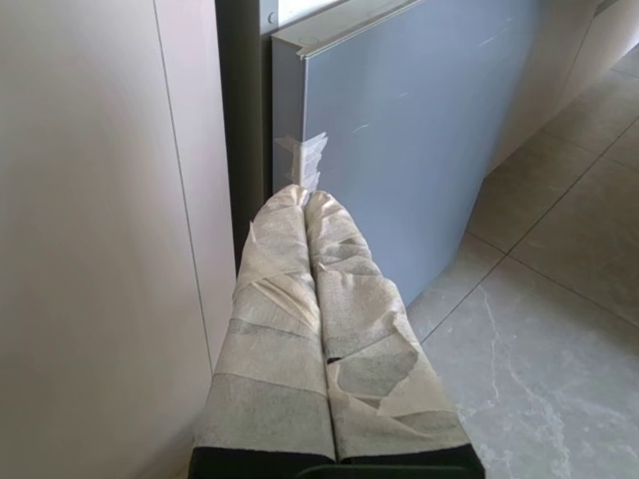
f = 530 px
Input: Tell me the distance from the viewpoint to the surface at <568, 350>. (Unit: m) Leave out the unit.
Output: 1.26
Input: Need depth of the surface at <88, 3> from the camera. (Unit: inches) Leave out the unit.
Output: 15
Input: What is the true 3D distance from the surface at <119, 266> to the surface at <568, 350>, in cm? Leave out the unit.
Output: 105
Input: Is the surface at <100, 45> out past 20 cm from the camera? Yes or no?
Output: Yes
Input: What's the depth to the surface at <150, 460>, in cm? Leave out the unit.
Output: 87
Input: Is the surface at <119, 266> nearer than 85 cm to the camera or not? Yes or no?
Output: Yes
